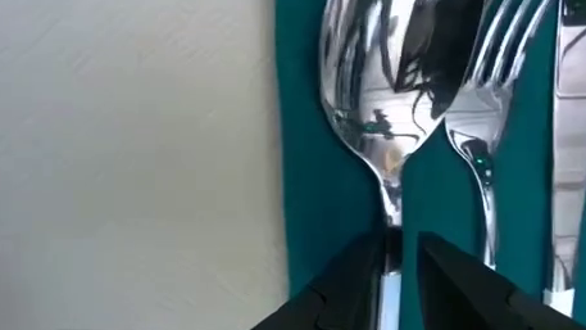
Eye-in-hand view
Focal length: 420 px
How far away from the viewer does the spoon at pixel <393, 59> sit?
0.096 m

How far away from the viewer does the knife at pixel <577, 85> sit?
0.122 m

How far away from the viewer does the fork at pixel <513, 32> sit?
0.108 m

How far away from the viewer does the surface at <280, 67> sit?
0.099 m

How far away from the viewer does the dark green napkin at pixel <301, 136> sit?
0.102 m

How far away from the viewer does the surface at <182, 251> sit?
0.102 m

